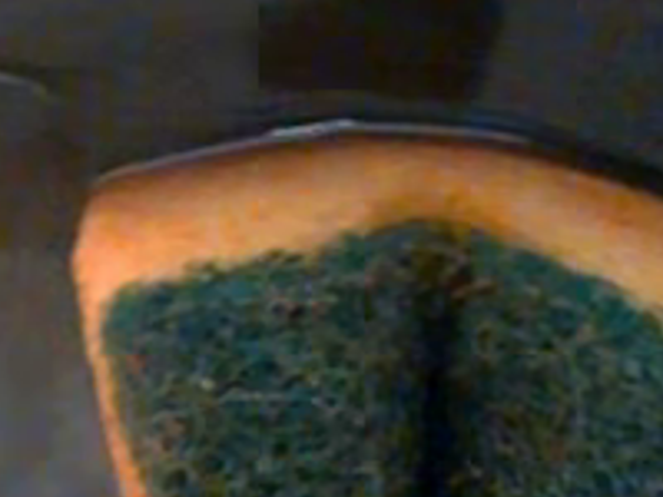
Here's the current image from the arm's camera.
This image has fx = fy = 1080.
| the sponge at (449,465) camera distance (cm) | 8.0 |
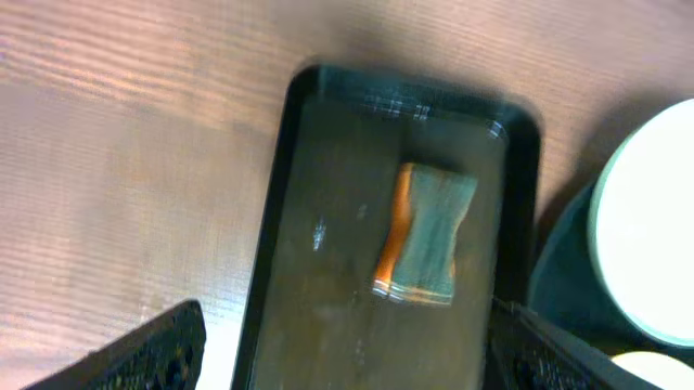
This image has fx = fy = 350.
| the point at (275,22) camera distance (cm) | 28.8 |
